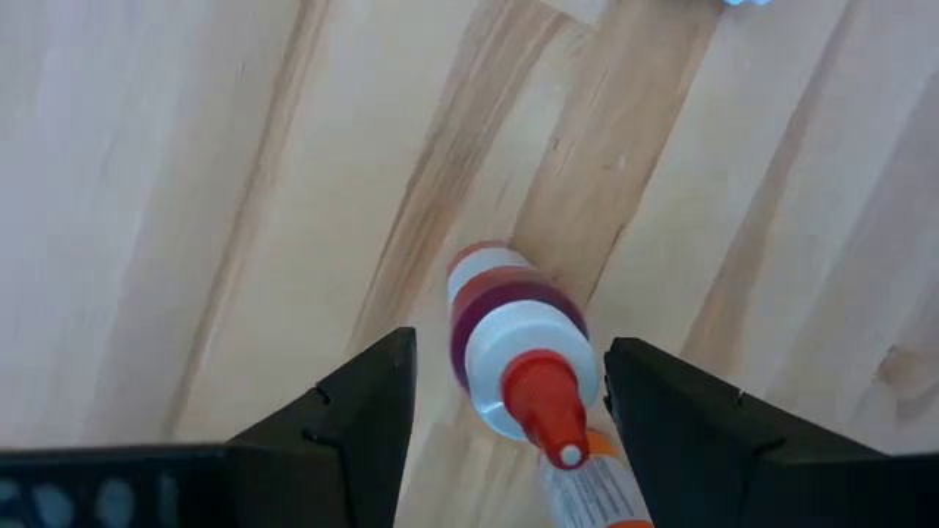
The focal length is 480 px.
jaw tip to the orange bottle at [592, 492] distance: 0.090 metres.
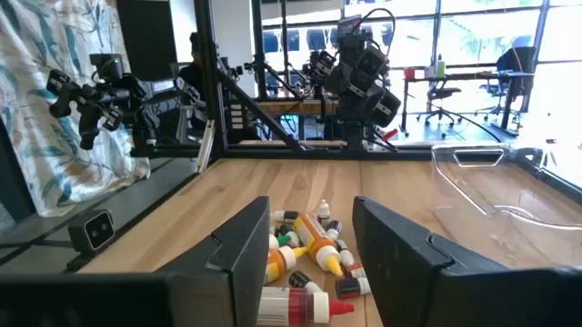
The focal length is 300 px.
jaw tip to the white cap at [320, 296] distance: 0.209 metres.
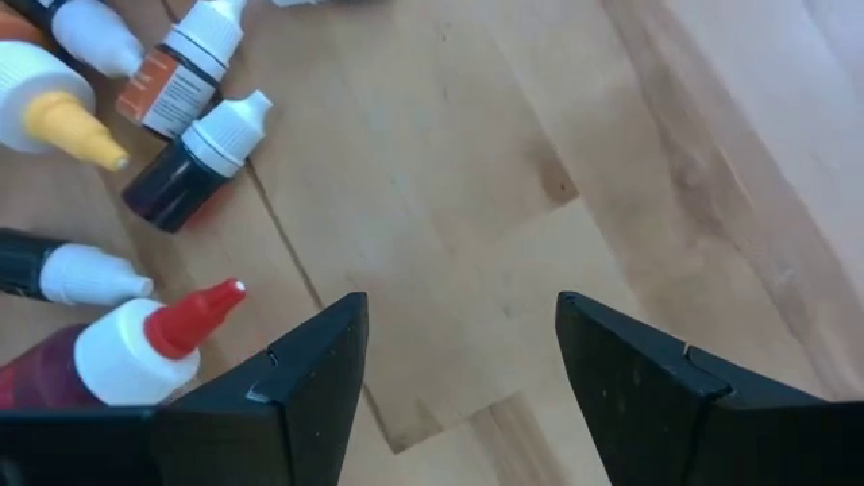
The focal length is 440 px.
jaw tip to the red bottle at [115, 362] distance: 0.090 metres.
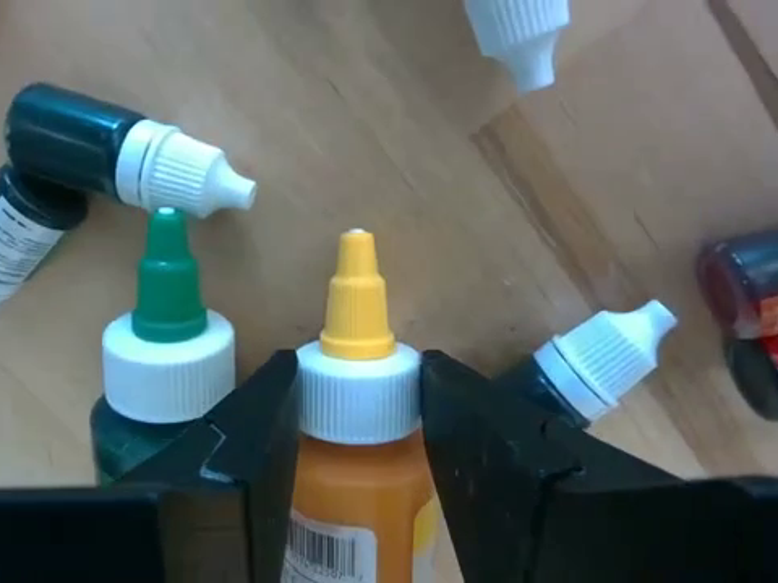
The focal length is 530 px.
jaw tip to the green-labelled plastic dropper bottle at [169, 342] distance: 0.041 metres.
